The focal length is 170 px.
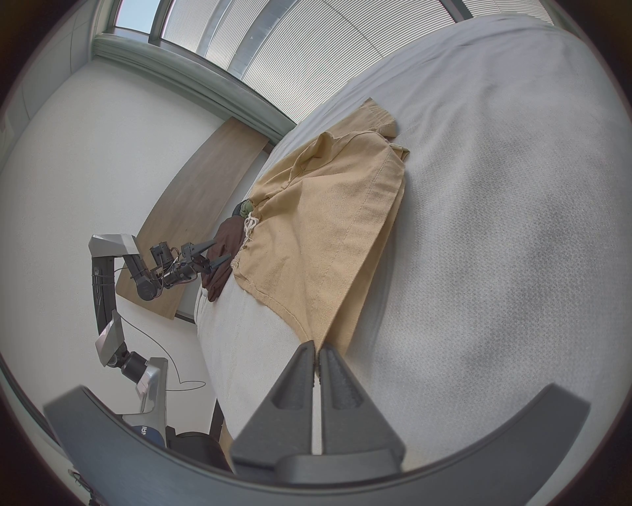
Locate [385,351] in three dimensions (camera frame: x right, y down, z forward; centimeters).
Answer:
(4.4, 6.2, 9.4)

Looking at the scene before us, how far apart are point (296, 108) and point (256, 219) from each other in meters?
1.195

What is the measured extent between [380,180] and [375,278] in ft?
0.257

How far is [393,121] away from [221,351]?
0.498 metres

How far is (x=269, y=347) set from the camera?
189 mm

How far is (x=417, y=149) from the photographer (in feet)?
0.460

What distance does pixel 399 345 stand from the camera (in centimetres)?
9.0

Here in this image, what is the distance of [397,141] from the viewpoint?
0.168 m

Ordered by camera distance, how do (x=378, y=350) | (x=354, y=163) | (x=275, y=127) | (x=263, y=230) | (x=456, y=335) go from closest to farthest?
1. (x=456, y=335)
2. (x=378, y=350)
3. (x=354, y=163)
4. (x=263, y=230)
5. (x=275, y=127)

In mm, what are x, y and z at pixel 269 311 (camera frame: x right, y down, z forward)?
(-65, 82, 229)

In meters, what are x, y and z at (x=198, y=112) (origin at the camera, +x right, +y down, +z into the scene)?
(-0.964, -1.161, 0.977)

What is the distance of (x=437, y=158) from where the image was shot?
117 millimetres

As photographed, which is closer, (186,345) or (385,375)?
(385,375)

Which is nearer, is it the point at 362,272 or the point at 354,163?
the point at 362,272

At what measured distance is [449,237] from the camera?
91 millimetres

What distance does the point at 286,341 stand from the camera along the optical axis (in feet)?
0.564

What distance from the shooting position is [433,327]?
0.080 meters

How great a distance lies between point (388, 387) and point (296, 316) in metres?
0.115

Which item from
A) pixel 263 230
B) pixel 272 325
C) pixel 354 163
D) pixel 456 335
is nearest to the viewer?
pixel 456 335

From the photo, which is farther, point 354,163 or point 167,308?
point 167,308

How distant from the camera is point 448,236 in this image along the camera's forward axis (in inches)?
3.64

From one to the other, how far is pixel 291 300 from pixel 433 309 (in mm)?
151

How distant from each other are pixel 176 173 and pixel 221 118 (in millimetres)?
645
